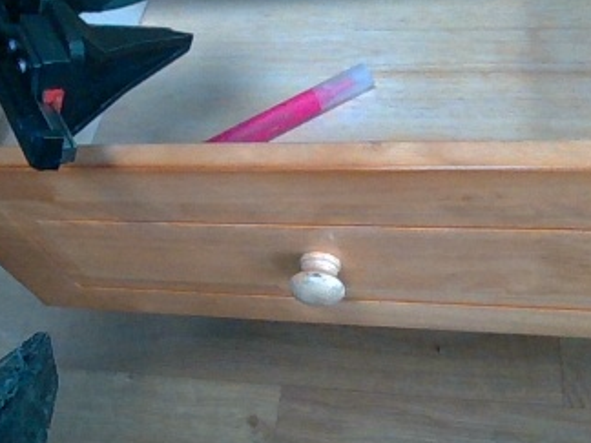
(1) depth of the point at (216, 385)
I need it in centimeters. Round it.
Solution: 68 centimeters
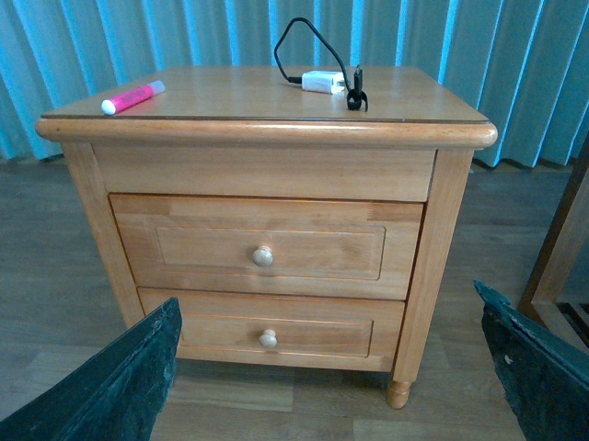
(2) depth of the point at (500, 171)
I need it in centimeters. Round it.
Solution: 145 centimeters
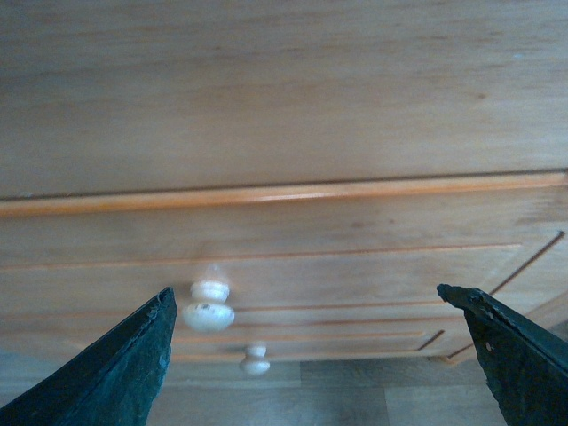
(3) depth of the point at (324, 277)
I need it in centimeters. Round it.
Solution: 16 centimeters
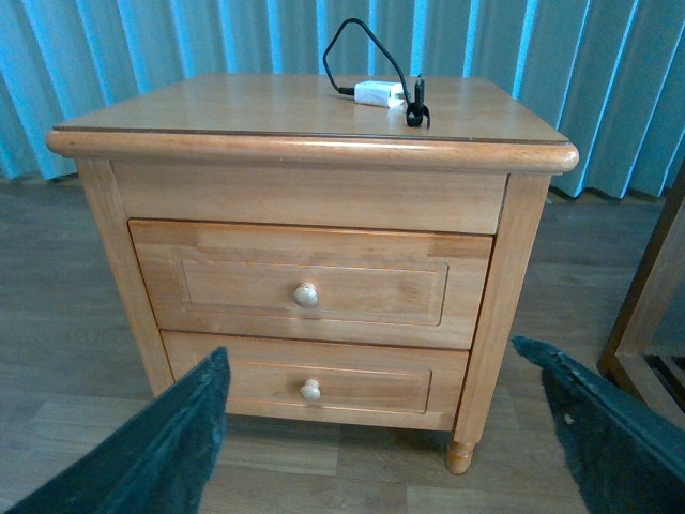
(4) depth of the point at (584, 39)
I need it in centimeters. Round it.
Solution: 122 centimeters
